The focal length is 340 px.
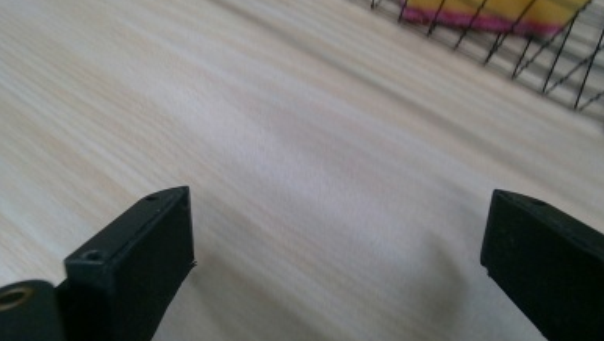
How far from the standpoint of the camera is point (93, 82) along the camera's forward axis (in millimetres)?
129

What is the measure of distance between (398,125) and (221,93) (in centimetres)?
6.8

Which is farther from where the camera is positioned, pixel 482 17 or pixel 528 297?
pixel 482 17

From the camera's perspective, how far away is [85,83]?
0.13 metres

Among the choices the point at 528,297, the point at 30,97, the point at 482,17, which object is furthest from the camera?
the point at 482,17

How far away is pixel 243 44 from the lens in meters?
0.14

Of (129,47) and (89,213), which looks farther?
(129,47)

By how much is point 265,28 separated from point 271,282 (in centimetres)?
10.3

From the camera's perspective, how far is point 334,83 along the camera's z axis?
0.13 m

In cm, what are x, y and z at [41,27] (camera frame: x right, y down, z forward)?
(-10.7, -5.9, 14.0)

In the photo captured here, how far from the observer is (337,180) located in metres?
0.12

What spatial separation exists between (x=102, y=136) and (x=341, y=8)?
0.11 m

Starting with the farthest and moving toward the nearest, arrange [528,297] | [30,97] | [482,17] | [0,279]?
1. [482,17]
2. [30,97]
3. [0,279]
4. [528,297]

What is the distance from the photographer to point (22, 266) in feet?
0.33

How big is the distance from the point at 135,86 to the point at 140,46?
2.0cm

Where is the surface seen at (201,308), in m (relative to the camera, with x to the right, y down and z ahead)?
(-0.029, 0.040, 0.098)

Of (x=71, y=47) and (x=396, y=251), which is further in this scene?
(x=71, y=47)

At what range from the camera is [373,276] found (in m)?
0.10

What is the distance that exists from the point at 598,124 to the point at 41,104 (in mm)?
211

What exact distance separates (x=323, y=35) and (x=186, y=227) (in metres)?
0.10

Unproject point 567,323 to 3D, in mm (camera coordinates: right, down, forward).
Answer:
(49, 29, 62)

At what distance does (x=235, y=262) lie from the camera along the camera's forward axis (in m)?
0.10

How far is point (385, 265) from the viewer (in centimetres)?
10.6
